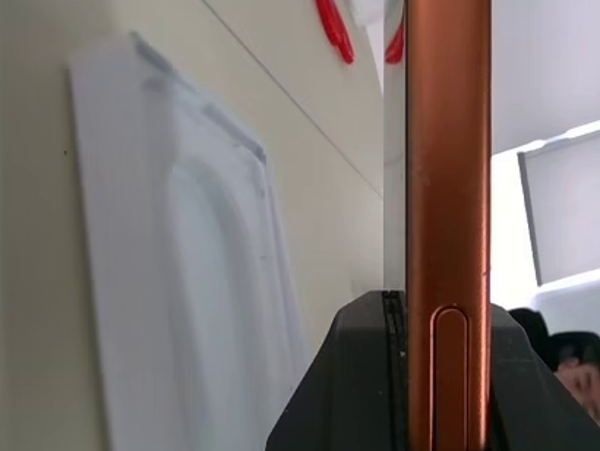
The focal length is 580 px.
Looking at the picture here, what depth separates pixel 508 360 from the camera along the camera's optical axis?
0.07 meters

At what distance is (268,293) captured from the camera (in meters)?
0.25

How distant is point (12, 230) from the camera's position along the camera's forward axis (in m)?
0.14

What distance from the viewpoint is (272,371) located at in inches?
9.30

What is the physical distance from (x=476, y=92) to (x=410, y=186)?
0.01 m

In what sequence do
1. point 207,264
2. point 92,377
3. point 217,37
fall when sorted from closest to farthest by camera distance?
point 92,377, point 207,264, point 217,37

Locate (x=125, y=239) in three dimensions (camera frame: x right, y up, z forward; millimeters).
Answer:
(-50, -4, 172)

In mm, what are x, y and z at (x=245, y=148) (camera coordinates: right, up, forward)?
(-25, 36, 282)

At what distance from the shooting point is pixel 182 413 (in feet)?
0.56

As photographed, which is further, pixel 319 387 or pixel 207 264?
pixel 207 264

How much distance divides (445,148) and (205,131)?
7.56 inches

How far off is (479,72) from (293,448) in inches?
1.82

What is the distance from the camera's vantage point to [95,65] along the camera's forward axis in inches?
7.32

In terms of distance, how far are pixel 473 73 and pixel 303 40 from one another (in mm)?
416

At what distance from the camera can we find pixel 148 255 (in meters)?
0.18

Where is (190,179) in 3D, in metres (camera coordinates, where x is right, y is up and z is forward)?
(-0.040, 0.017, 0.221)

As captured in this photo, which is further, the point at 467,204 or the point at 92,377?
the point at 92,377

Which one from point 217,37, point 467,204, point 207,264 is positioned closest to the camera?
point 467,204

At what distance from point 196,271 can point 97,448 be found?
78mm

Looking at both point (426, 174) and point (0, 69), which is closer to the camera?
point (426, 174)

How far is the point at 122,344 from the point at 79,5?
107 mm

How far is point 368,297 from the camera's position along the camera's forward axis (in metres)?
0.09

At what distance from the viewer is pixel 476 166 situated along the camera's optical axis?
6.3 cm
